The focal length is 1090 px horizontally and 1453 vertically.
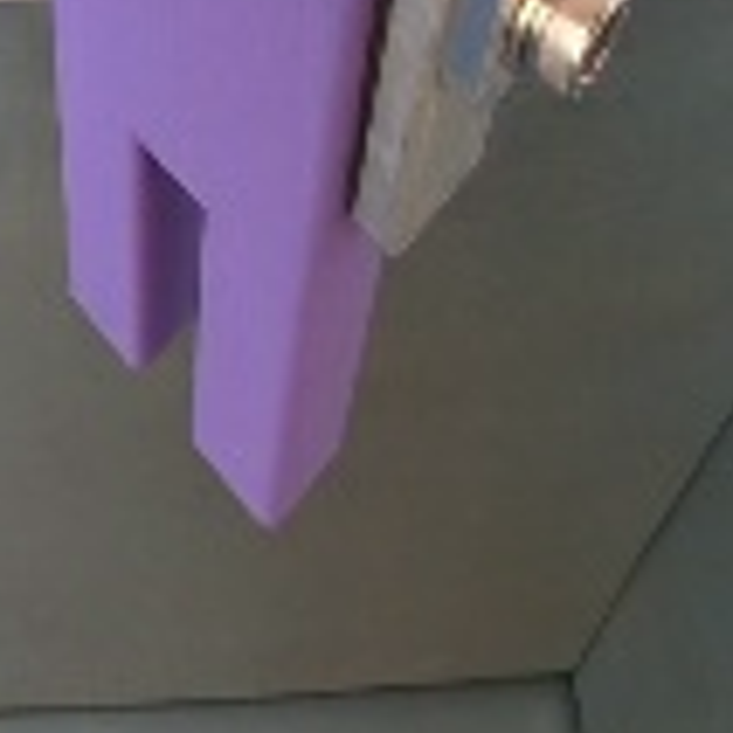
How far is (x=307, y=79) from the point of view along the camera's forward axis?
0.121 meters

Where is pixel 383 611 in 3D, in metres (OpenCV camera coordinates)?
(0.005, 0.070, 0.433)

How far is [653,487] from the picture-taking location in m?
0.439

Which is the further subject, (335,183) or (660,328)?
(660,328)

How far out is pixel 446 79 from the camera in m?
0.115

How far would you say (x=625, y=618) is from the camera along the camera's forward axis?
0.448 meters

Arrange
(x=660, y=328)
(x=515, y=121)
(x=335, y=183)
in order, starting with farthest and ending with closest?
(x=660, y=328), (x=515, y=121), (x=335, y=183)

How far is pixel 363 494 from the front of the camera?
0.419 m

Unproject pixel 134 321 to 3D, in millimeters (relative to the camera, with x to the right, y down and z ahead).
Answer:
(-40, -6, 185)

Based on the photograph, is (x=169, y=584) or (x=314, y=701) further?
(x=314, y=701)

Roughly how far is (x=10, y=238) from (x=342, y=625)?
16.9 centimetres

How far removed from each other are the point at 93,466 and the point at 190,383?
44 millimetres

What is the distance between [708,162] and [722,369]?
0.196 feet

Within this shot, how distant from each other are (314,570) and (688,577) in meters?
0.138

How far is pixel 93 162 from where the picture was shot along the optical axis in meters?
0.167

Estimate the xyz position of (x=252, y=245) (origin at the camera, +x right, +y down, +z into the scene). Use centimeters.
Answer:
(-1.6, -1.2, 14.6)

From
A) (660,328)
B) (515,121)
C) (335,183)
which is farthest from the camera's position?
(660,328)

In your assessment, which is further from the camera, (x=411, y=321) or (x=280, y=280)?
(x=411, y=321)

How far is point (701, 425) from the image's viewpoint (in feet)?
1.433

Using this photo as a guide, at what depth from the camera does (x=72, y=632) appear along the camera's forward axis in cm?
41.5

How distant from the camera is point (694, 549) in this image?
0.437 m

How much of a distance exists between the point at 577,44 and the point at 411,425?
31.0cm

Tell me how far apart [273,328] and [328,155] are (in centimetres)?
3.0
